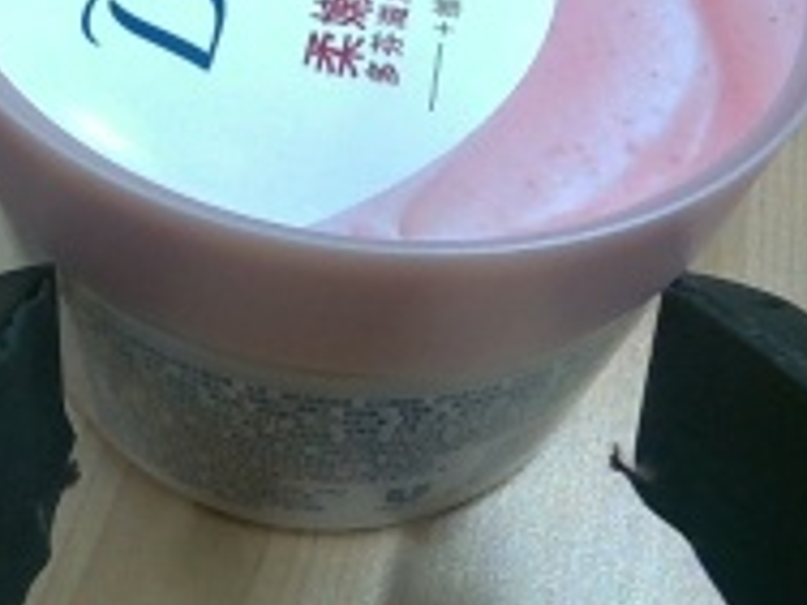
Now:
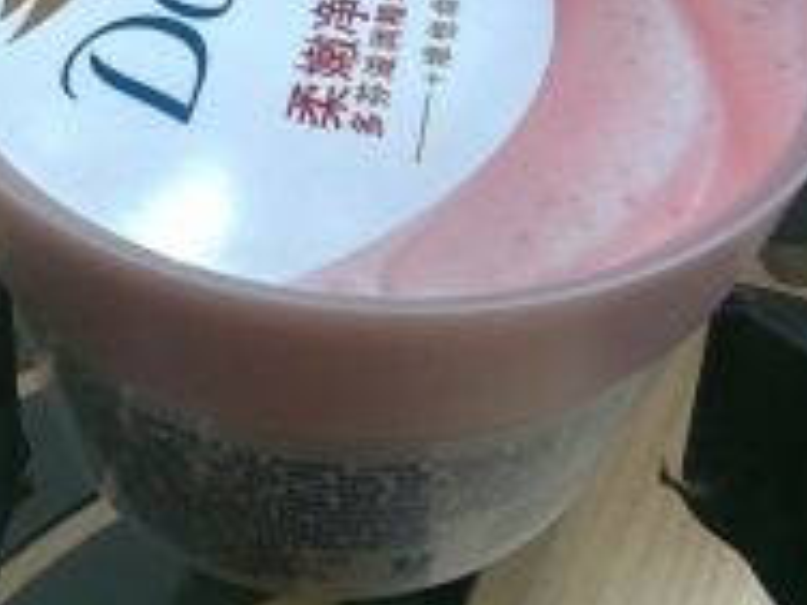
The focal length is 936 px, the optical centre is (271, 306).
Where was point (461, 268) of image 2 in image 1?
moved
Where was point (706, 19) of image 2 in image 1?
moved
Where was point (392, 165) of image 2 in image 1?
moved
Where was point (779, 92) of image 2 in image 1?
moved
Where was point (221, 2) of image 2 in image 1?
moved
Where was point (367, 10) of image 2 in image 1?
moved
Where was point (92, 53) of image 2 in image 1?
moved
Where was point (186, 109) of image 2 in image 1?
moved
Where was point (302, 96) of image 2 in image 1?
moved
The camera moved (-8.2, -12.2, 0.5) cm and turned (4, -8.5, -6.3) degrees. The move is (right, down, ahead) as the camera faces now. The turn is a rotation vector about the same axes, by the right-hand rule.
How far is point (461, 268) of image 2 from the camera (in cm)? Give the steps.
In image 1: it moved, so can't triangulate
Depth ≈ 6.5 cm
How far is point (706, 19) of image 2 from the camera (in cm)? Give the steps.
In image 1: it moved, so can't triangulate
Depth ≈ 8.0 cm
